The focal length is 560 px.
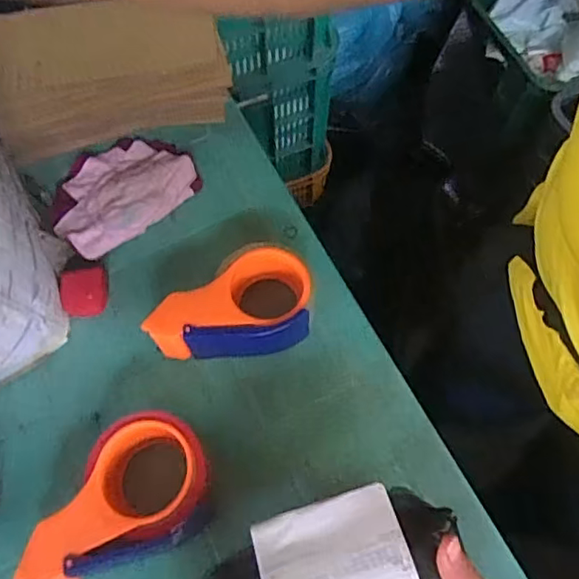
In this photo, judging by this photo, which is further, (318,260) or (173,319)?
(318,260)

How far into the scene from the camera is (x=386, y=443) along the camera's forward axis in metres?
0.51

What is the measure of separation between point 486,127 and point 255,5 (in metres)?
1.11

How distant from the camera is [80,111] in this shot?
0.59 m

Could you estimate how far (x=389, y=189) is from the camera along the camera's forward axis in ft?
4.45

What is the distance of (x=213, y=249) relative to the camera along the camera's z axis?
1.931 ft

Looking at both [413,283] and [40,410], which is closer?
[40,410]

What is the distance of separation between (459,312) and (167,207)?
931 mm

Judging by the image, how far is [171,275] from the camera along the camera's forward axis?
1.918ft

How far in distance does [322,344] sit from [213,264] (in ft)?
0.48

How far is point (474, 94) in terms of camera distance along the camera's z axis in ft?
4.23

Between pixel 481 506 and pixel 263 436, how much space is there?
0.638 ft

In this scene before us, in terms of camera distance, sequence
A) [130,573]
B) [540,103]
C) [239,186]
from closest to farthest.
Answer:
[130,573], [239,186], [540,103]

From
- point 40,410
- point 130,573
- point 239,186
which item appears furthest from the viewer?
point 239,186

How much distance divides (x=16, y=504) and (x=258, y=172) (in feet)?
1.33

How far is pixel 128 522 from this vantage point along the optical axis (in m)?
0.44

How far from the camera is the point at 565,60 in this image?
4.141ft

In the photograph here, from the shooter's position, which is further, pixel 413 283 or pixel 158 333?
pixel 413 283

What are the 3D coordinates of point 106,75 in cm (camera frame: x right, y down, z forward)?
(-19.2, -22.5, 56.8)

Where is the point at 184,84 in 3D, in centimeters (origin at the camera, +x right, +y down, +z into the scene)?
(-11.4, -22.3, 59.0)

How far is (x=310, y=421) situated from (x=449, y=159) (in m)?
1.01

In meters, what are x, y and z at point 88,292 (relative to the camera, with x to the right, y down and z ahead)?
(-0.200, 0.003, 0.551)

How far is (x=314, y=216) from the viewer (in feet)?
4.43
